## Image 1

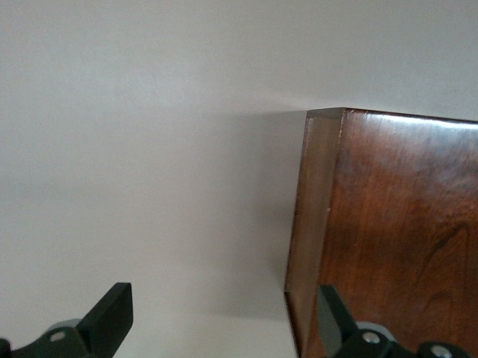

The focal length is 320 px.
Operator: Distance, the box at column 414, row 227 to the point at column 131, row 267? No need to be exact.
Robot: around 490 mm
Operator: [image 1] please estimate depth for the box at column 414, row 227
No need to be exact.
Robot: around 355 mm
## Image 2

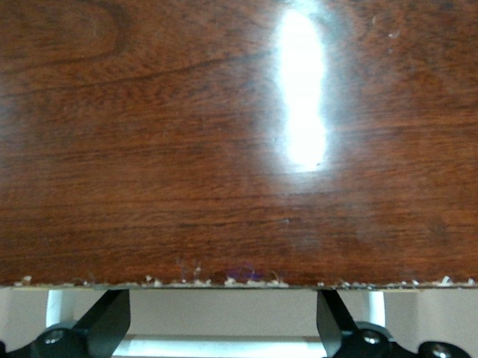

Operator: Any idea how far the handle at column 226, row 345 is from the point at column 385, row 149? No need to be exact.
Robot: around 115 mm
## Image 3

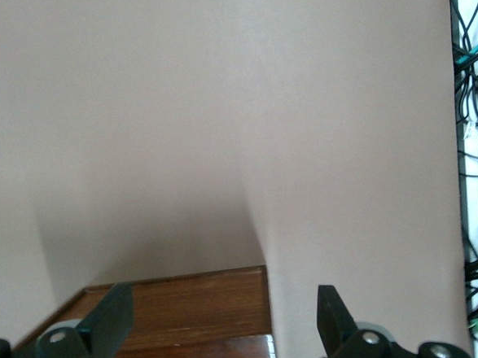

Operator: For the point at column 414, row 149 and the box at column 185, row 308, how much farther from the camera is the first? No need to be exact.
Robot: around 82 mm
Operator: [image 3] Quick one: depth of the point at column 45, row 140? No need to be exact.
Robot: around 563 mm
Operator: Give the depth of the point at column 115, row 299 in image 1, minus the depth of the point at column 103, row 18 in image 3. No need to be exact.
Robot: -405 mm
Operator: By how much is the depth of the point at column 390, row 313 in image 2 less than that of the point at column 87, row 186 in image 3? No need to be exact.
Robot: 280 mm
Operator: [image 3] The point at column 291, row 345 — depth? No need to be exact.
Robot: around 586 mm
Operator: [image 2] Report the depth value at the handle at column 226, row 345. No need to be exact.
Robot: around 151 mm
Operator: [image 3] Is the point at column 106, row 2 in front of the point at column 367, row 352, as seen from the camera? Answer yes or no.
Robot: no
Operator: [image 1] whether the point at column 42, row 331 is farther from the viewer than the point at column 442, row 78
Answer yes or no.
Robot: yes
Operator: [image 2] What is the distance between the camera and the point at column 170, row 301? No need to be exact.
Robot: around 304 mm
